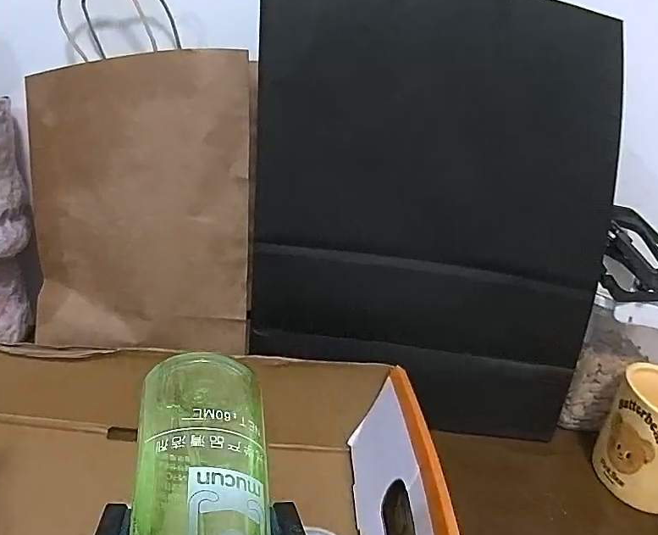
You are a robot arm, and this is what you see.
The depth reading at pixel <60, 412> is 32 centimeters.
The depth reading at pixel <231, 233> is 40 centimeters.
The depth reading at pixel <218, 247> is 40 centimeters.
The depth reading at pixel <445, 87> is 32 centimeters.
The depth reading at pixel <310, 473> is 32 centimeters.
